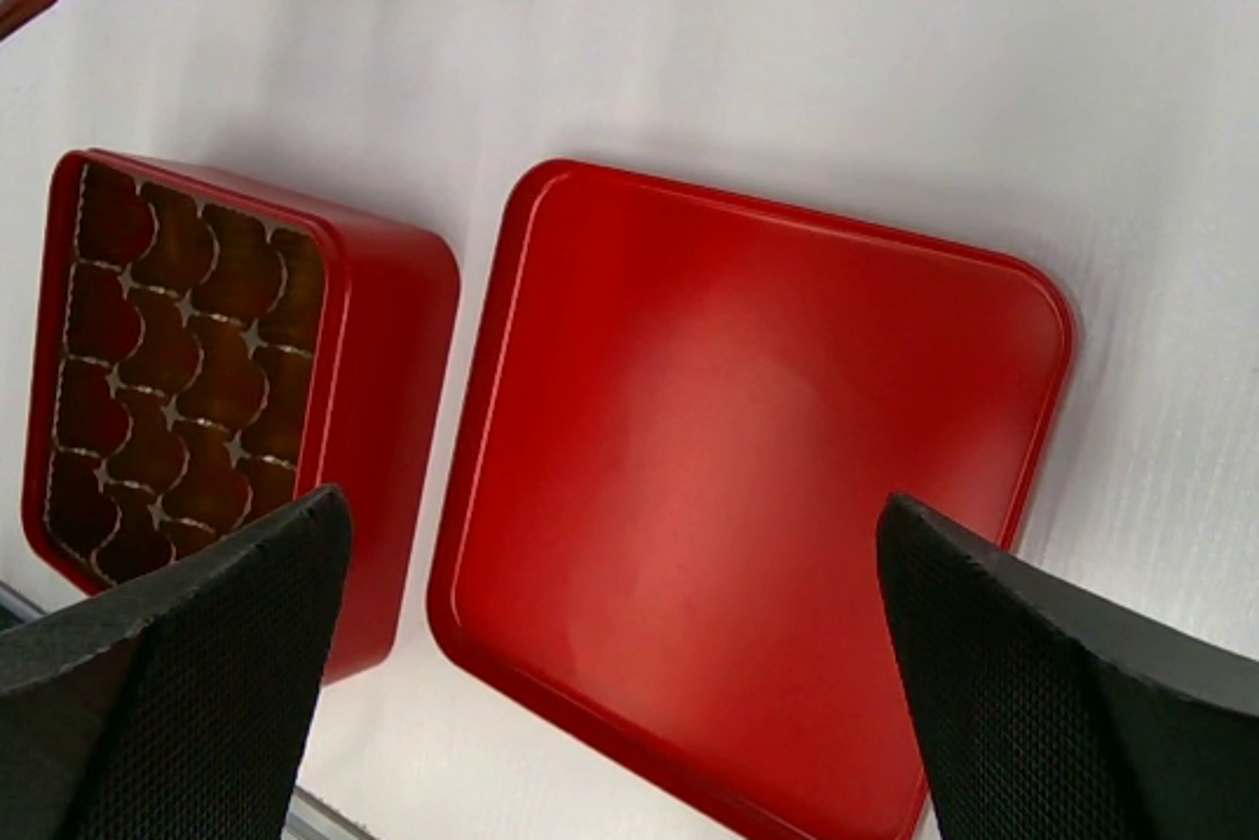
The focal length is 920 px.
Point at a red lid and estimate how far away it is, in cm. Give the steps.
Pixel: (744, 496)
Opposite edges: (631, 770), (813, 212)
Size in pixels = √((813 − 631)² + (770 − 212)²) = 587 px
True size ≈ 18.9 cm
Depth = focal length × true size / size in pixels = 920 × 18.9 / 587 = 29.6 cm
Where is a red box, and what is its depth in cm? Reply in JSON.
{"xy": [378, 451], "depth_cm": 32.9}
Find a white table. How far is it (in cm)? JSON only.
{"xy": [1093, 76], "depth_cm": 22.6}
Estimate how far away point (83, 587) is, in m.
0.39
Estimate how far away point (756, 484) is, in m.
0.28
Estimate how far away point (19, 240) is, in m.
0.52
